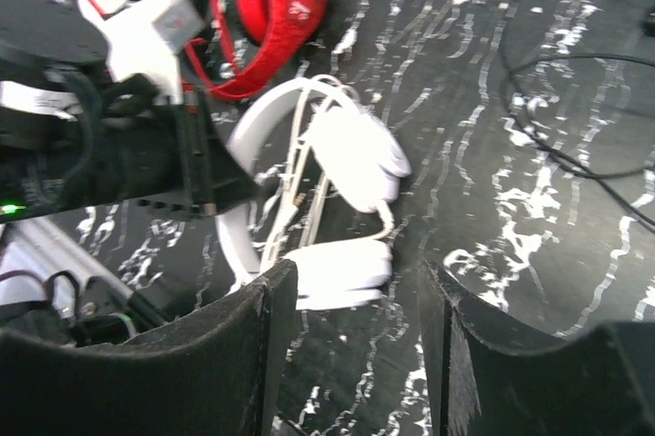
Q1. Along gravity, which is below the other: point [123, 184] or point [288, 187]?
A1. Point [288, 187] is lower.

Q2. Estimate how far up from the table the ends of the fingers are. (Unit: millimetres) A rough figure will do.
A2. The drop is 185 mm.

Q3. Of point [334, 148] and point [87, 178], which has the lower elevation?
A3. It's point [334, 148].

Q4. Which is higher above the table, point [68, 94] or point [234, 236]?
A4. It's point [68, 94].

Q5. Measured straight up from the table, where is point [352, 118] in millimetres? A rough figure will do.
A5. It's 63 mm up.

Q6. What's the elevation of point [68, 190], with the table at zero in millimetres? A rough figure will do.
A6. Its height is 185 mm.

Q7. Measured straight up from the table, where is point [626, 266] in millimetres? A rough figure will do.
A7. Its height is 0 mm.

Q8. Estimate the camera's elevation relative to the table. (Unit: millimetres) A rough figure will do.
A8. The camera is at 320 mm.

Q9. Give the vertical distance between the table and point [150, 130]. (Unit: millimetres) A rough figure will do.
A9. It's 141 mm up.

